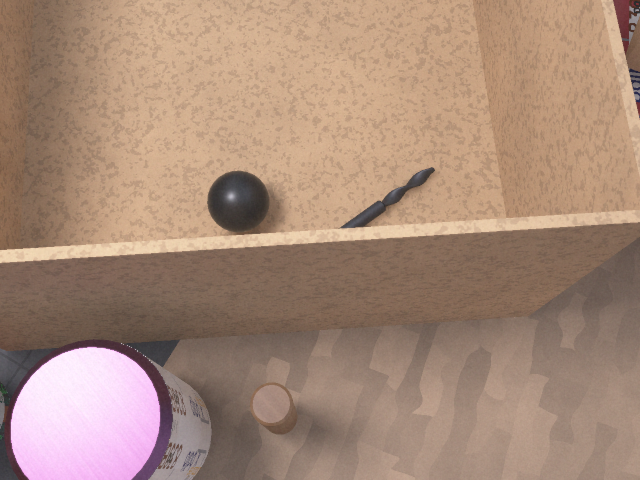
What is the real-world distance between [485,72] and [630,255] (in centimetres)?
14.4

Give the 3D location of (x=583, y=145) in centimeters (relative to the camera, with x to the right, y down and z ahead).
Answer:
(11.4, -4.1, 31.2)

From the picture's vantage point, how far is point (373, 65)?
0.465 metres

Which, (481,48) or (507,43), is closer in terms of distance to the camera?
(507,43)

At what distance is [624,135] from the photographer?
27.2cm

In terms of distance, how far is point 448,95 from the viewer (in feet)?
1.506

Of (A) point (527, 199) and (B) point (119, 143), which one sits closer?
(A) point (527, 199)

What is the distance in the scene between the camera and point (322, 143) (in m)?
0.448

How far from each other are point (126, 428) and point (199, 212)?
7.00 inches

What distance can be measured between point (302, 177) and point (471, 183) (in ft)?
0.339

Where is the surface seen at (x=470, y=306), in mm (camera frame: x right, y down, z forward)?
(79, 35, 380)

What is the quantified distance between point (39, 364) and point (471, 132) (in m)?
0.288

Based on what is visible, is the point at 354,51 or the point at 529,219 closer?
the point at 529,219

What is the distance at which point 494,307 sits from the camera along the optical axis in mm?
387

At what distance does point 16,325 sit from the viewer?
34.8 centimetres

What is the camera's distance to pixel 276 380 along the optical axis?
40.7 centimetres

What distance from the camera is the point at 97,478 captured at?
275 millimetres
